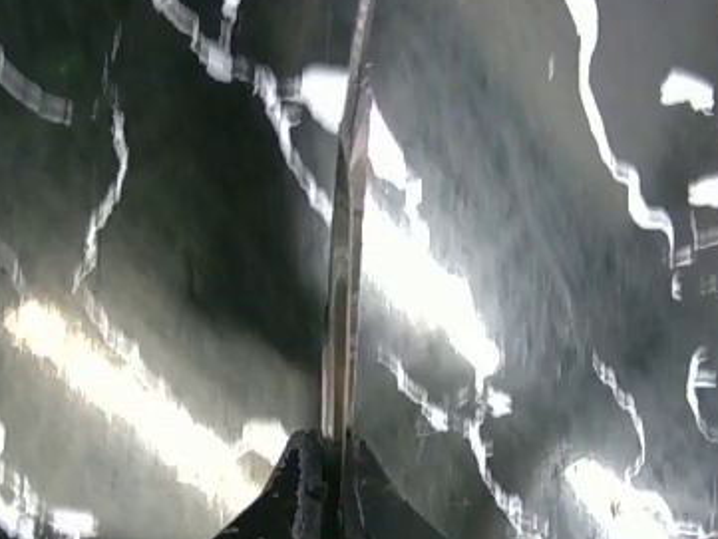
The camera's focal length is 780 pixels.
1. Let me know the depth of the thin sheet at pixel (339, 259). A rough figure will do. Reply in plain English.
The distance from the camera to the thin sheet at pixel (339, 259) comes out to 15 centimeters.
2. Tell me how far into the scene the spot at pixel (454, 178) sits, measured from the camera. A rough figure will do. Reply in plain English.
The spot at pixel (454, 178) appears at a camera distance of 15 centimeters.
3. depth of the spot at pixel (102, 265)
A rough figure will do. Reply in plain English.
Along the camera's viewing axis, the spot at pixel (102, 265) is 14 centimeters out.
